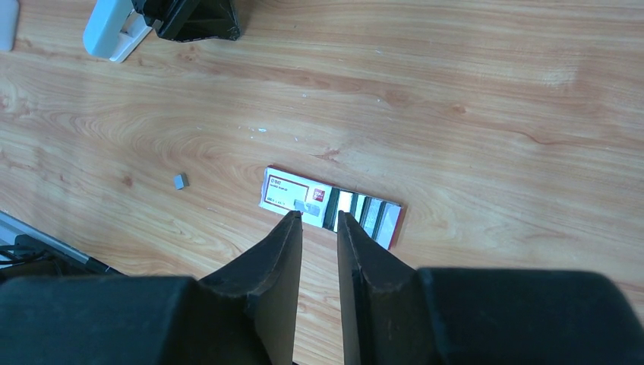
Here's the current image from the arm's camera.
pixel (615, 109) z-depth (inches): 8.4
pixel (605, 228) z-depth (inches): 8.6
pixel (399, 129) z-depth (inches): 10.5
pixel (601, 94) z-depth (inches): 8.5
pixel (297, 39) z-depth (inches): 11.8
pixel (599, 209) z-depth (inches): 8.6
